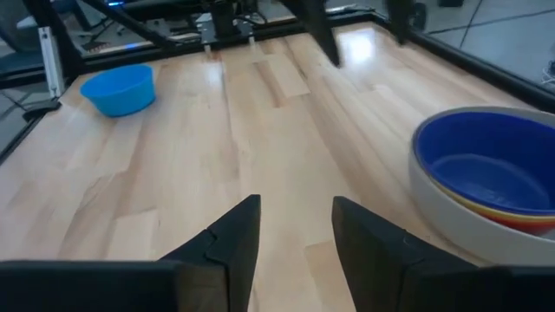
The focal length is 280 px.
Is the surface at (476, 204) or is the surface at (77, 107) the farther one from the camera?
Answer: the surface at (77, 107)
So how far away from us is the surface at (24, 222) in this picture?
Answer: approx. 30.5 centimetres
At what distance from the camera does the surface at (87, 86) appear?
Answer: approx. 47.4 centimetres
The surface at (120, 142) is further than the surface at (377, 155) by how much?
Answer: approx. 8.5 centimetres
